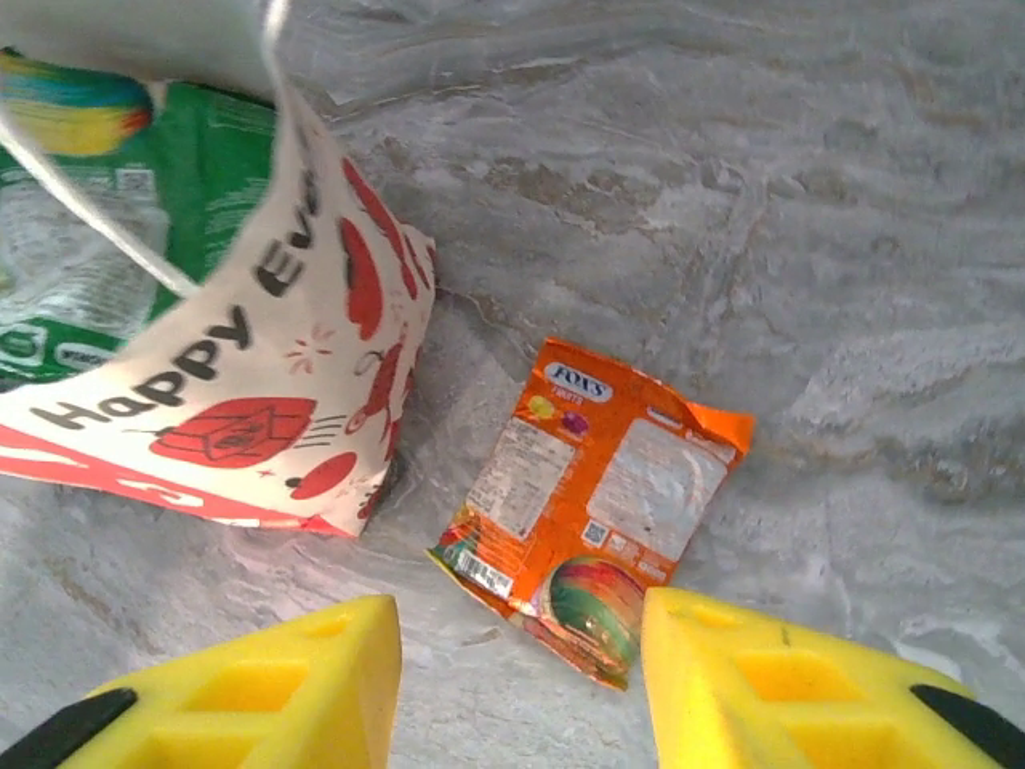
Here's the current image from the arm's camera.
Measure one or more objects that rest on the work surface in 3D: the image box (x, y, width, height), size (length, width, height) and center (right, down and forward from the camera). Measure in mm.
1. orange candy packet: [429, 340, 325, 349], [158, 129, 30], [42, 65, 359] mm

